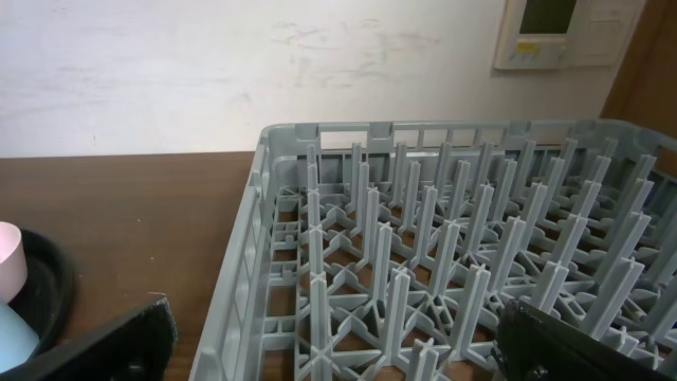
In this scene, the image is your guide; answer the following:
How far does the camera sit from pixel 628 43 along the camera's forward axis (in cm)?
56.7

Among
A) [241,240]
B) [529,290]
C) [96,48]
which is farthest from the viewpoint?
[96,48]

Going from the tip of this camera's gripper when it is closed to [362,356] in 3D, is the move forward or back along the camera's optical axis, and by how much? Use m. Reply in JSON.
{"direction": "forward", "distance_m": 0.153}

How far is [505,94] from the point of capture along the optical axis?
600mm

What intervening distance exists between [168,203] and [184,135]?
0.566 ft

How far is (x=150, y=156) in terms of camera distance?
599 millimetres

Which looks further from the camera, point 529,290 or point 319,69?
point 319,69

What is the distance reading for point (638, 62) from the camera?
56.6 cm

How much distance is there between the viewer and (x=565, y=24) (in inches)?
21.35

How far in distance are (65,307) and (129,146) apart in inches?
14.69

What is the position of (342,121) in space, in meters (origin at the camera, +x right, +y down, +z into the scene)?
(0.012, -0.119, 0.602)

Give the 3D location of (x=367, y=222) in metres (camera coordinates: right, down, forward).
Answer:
(0.031, 0.032, 0.331)

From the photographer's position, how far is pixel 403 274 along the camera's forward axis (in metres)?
0.216

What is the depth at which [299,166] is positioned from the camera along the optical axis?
0.449 metres

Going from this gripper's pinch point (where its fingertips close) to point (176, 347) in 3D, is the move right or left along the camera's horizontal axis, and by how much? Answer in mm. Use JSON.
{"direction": "left", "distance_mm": 129}

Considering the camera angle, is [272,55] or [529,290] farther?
[272,55]

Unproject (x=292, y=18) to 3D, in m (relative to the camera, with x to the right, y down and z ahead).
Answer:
(-0.065, -0.258, 0.516)

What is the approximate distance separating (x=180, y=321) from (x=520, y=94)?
62.2 centimetres

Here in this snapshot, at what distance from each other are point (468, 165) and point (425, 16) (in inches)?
11.41

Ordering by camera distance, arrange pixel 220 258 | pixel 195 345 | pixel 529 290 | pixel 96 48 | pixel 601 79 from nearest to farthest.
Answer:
pixel 195 345, pixel 529 290, pixel 220 258, pixel 96 48, pixel 601 79

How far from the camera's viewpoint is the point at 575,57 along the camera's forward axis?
57.1 centimetres

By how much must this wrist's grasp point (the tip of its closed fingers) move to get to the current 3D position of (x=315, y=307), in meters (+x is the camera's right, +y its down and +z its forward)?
(-0.013, 0.043, 0.131)

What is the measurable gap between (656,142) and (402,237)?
33.1 cm

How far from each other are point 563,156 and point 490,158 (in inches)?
3.54

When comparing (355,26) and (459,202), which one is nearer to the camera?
(459,202)

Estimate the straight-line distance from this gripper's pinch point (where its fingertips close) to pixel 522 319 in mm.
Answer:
48

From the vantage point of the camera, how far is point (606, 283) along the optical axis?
244mm
